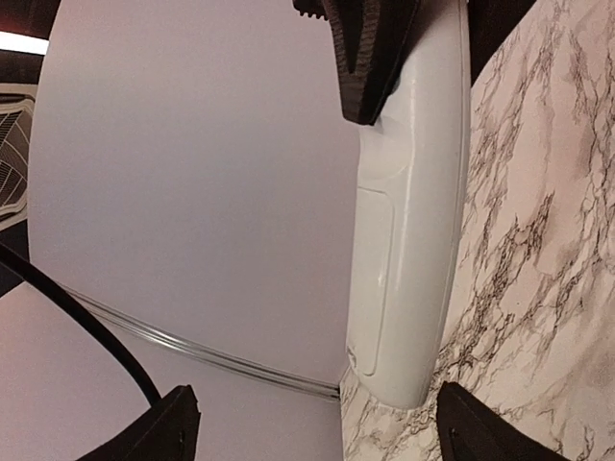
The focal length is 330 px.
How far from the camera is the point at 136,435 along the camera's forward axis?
0.200ft

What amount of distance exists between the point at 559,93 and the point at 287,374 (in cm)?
79.7

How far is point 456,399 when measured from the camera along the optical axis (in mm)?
78

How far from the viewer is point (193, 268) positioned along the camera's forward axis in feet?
2.296

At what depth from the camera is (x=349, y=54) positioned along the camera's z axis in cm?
8.8

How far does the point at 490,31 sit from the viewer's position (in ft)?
0.233

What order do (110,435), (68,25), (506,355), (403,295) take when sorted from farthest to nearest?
(68,25) > (110,435) > (506,355) > (403,295)

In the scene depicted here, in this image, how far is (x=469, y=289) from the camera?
0.351m

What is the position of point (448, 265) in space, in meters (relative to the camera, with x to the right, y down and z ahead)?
(0.036, 0.008, 0.081)

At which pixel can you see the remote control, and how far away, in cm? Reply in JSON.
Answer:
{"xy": [407, 222], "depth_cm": 8.0}

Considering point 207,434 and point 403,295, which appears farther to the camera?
point 207,434

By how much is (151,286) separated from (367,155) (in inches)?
30.16

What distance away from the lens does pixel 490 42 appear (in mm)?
73

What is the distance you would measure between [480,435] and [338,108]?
59.1 cm

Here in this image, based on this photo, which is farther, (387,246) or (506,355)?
(506,355)

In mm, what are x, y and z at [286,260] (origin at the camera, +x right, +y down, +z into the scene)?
(-56, 50, 679)

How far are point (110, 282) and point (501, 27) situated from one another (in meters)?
0.902

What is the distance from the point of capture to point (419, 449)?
0.314 metres
